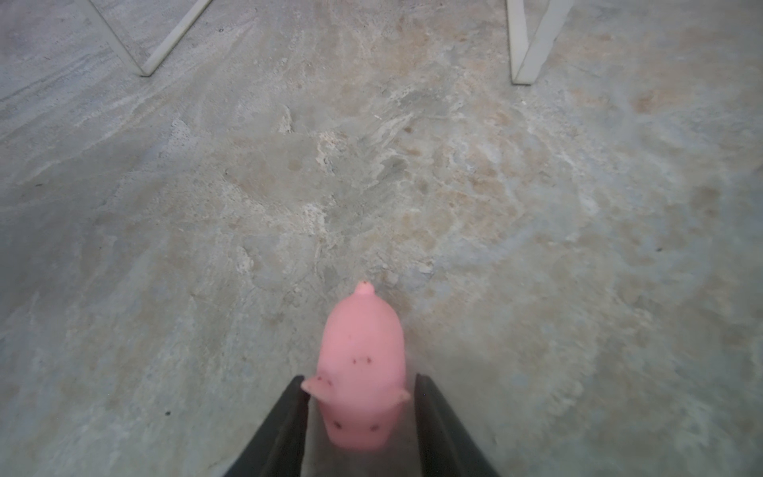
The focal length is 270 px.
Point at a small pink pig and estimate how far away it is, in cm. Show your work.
Pixel: (356, 384)
Edge pixels: (320, 350), (404, 384)
Apparent size = √((404 − 320)² + (384 − 350)²) = 91 px
Physical size ≈ 3.0 cm
Distance from the camera = focal length × physical size / apparent size = 270 × 3.0 / 91 = 8.9 cm
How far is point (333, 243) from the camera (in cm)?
13.5
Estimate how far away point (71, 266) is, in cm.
14.4
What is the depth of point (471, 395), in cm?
10.1
